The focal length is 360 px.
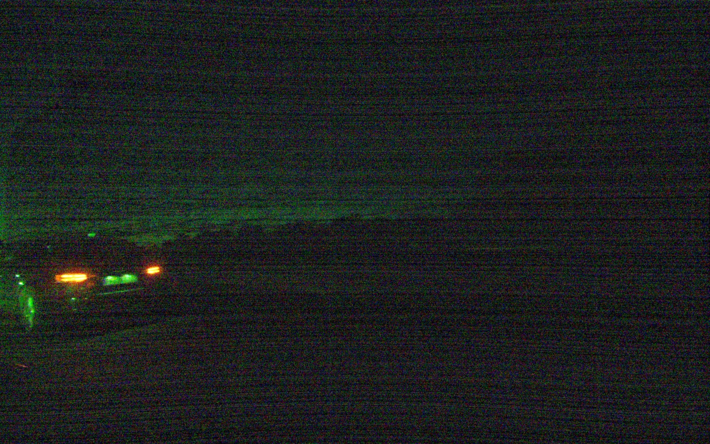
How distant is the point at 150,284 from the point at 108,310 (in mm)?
663

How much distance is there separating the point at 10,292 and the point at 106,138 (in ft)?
101

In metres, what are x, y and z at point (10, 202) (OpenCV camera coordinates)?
(-47.77, -3.49, 50.24)

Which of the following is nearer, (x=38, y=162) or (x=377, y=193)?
(x=377, y=193)

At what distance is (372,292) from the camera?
6.24 metres

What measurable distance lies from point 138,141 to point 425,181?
27.7 meters

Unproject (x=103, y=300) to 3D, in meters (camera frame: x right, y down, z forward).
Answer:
(-3.40, 0.93, 4.90)

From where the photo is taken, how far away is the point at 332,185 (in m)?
23.0

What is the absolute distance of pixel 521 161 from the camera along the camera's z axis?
39.4 meters

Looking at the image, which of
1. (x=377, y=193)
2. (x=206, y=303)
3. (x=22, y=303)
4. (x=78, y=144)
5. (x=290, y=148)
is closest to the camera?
(x=22, y=303)

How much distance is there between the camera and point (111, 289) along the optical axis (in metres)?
5.03

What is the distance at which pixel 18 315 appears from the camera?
6.76m

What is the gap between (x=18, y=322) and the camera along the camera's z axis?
242 inches

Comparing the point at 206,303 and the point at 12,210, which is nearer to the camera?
the point at 206,303

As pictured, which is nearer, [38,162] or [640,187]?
[640,187]

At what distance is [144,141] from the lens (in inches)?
1256

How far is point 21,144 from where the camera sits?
48299 mm

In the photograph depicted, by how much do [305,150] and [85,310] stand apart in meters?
17.0

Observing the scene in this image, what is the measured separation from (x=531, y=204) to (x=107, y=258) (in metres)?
39.4

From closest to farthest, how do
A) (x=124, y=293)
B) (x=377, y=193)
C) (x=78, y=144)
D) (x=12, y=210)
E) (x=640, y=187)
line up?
(x=124, y=293)
(x=377, y=193)
(x=640, y=187)
(x=78, y=144)
(x=12, y=210)

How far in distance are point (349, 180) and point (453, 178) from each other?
5.43 metres

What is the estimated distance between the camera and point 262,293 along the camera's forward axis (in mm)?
8725

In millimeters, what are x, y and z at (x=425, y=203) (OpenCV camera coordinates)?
(2975, -1038, 15523)
